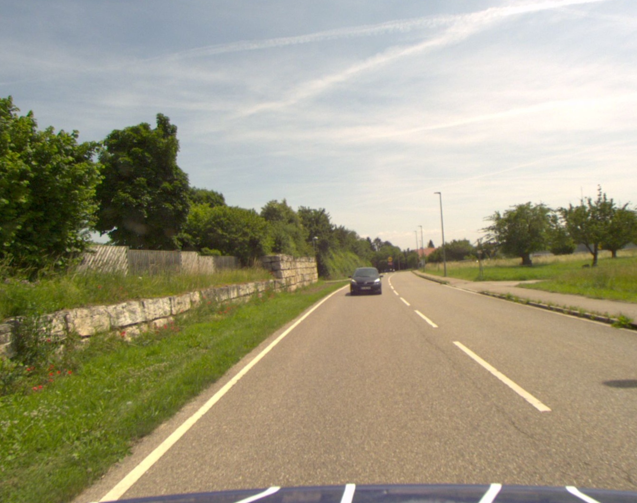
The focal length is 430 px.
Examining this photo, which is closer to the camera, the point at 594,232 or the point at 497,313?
the point at 497,313

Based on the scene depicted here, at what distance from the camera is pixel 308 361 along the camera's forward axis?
7.62 meters

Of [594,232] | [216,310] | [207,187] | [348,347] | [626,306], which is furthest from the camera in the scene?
[207,187]

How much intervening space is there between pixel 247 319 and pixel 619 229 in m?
30.9

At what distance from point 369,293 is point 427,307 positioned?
31.1ft

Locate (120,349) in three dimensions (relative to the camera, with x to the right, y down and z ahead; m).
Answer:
(-4.01, 2.02, 9.07)

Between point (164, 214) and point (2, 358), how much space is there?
15808 millimetres

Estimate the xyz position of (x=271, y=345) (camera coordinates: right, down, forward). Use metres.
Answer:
(-0.98, 2.08, 9.51)

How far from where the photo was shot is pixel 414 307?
15.5m

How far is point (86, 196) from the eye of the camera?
9.84 meters

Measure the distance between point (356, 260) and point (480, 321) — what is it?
66735 millimetres

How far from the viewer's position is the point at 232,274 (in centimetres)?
2198

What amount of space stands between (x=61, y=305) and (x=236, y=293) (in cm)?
967

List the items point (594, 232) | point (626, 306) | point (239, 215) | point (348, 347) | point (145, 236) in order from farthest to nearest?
point (594, 232) → point (239, 215) → point (145, 236) → point (626, 306) → point (348, 347)

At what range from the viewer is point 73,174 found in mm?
9663

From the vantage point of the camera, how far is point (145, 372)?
23.4 ft

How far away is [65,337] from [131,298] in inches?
128

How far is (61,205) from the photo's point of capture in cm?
1016

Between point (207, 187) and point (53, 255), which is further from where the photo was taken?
point (207, 187)

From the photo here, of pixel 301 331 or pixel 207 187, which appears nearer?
pixel 301 331

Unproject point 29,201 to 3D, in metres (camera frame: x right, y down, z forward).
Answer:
(-6.18, -1.07, 9.88)

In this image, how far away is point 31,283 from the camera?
9.83 meters

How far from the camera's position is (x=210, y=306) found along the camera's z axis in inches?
536
